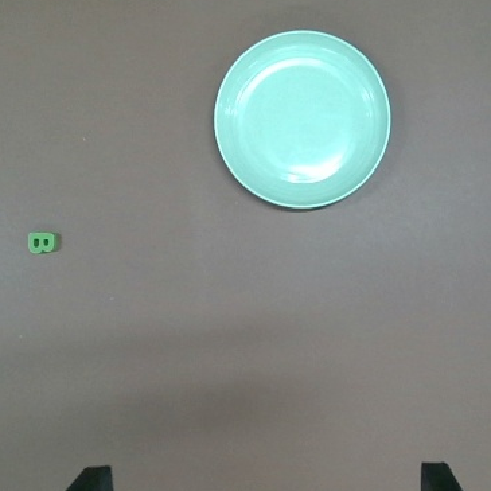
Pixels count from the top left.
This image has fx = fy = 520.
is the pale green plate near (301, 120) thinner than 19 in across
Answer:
Yep
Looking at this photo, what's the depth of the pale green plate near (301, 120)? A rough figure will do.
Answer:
24 in from the camera.
